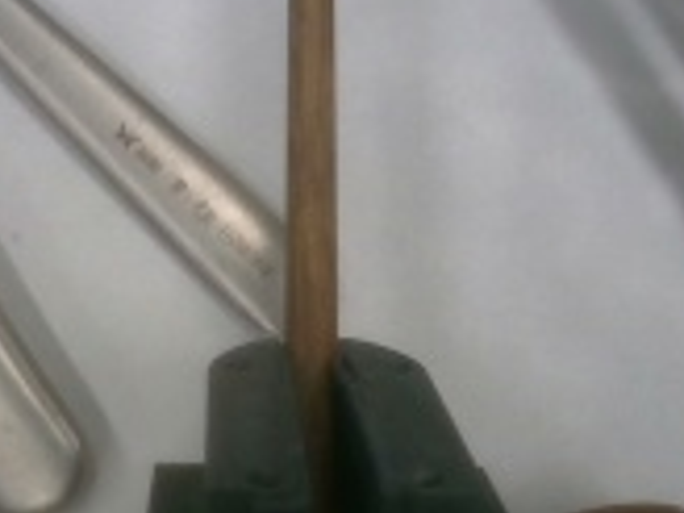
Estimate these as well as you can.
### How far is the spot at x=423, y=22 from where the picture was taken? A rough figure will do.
5 in

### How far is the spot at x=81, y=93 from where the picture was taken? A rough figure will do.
5 in

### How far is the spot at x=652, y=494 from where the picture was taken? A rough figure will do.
5 in

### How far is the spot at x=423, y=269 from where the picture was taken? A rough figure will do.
5 in

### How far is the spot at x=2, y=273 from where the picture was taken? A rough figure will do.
5 in

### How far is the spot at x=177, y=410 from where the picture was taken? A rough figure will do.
5 in

